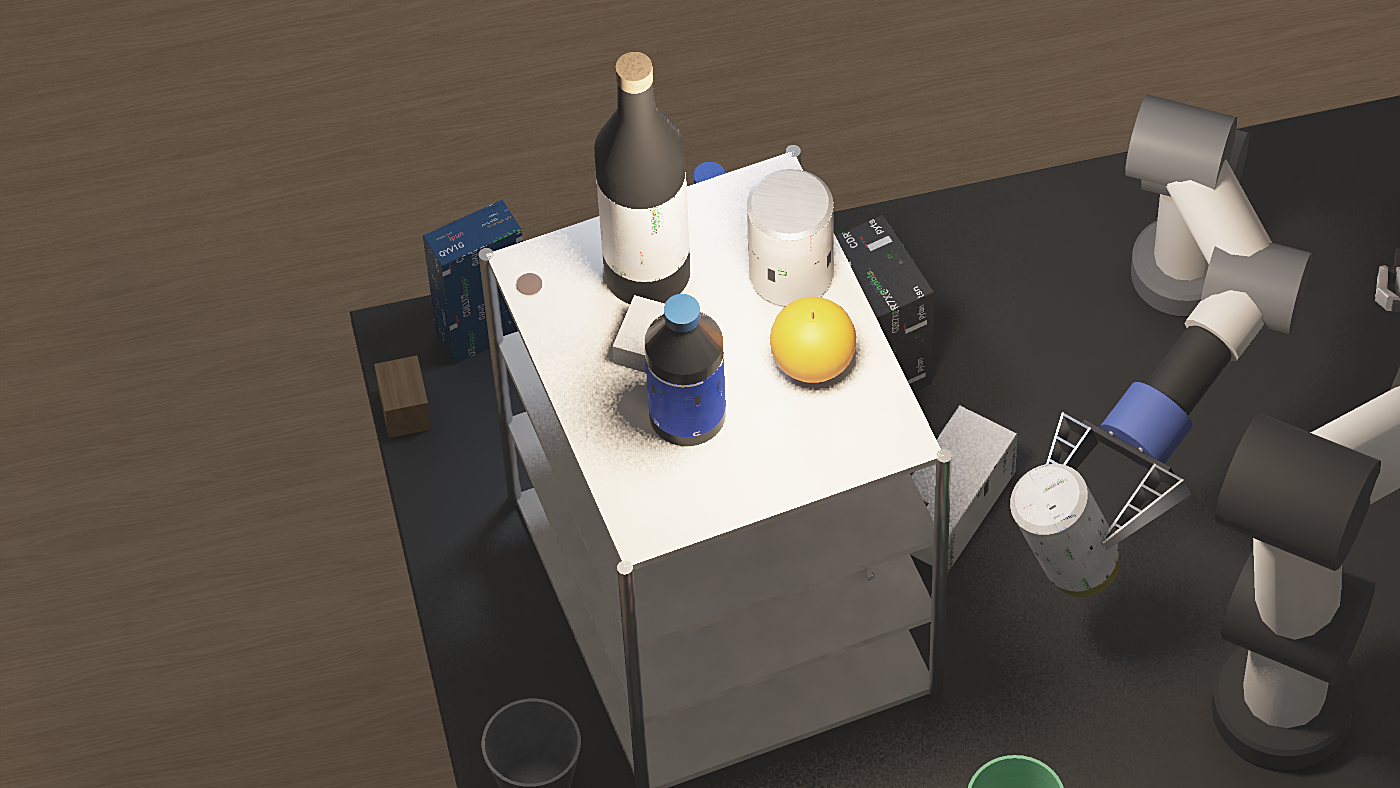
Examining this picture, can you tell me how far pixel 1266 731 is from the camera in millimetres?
4171

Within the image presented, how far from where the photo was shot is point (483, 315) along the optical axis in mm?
4406

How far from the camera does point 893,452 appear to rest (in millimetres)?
3891

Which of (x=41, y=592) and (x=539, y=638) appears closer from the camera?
(x=539, y=638)

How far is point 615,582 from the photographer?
13.084 feet

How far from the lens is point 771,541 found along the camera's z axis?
13.142ft

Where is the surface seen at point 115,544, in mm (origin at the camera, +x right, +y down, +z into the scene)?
(-697, 180, 5453)

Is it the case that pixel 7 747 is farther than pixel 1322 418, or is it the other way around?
pixel 7 747

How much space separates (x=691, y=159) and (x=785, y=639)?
1.70 m

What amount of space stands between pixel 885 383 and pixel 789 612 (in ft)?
0.97

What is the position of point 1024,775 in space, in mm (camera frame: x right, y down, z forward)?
(292, 344, 4116)

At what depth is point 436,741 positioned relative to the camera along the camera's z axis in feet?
17.39

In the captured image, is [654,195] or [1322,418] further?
[1322,418]

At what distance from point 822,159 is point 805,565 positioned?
1.79 metres

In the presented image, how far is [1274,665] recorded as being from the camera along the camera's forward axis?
160.84 inches

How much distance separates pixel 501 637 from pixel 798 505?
0.52 meters

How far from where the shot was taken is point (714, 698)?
4.09m
